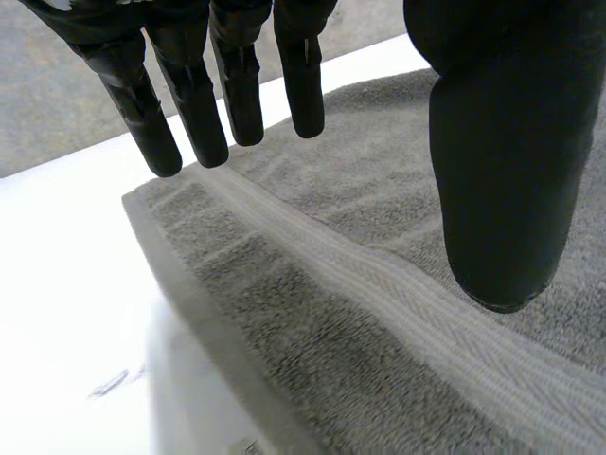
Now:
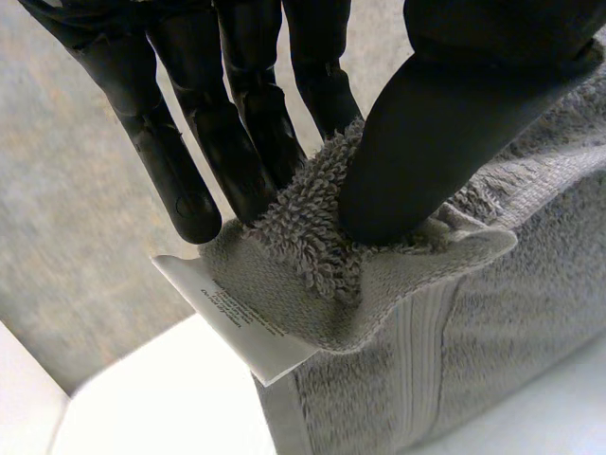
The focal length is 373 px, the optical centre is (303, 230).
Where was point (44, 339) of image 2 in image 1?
out of view
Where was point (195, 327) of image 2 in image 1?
[91, 154]
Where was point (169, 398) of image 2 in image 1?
[39, 205]
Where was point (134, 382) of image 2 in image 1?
[5, 195]
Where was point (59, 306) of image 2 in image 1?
out of view
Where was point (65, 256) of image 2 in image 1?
out of view
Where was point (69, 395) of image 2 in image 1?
out of view
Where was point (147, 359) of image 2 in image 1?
[27, 179]
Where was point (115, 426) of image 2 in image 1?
out of view
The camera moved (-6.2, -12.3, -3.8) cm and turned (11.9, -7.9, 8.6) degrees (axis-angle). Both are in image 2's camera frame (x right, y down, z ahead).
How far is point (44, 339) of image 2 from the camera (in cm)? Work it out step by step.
In image 1: out of view, so can't triangulate
Depth ≈ 64.4 cm
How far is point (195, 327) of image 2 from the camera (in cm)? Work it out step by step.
In image 1: (91, 154)
Lens distortion: small
With the camera's turn undone = (91, 154) rotated by (-11.9, 7.9, -8.6) degrees = (154, 261)
Shift in y = 261 - 327 = -66 px
Pixels from centre = 261 - 230 = 31 px
Depth = (focal length × move down - pixels from centre × move ahead) / shift = (373 × (-12.3) - 31 × (-3.8)) / (-66) = (-4587.9 - (-117.8)) / (-66) = -4470.1 / (-66) = 67.7 cm
